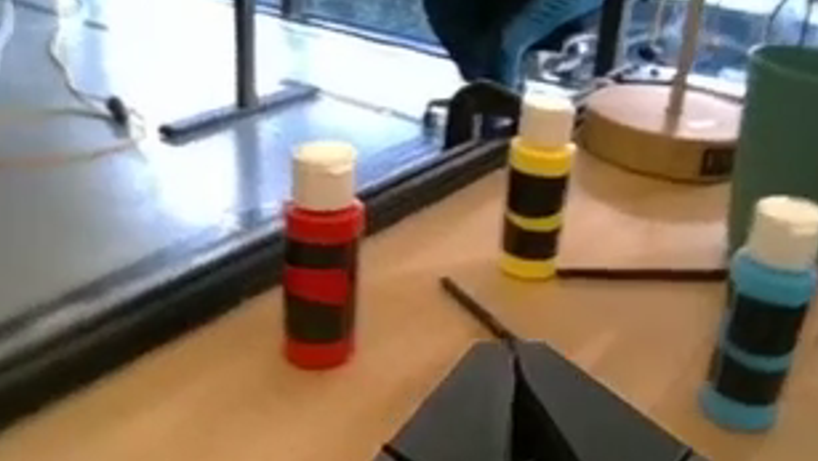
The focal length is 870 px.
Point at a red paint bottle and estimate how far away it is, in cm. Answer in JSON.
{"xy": [323, 209], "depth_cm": 35.8}
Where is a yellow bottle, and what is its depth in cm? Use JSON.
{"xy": [542, 150], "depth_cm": 45.1}
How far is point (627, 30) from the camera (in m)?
2.37
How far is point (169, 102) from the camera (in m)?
3.19
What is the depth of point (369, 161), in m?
2.89
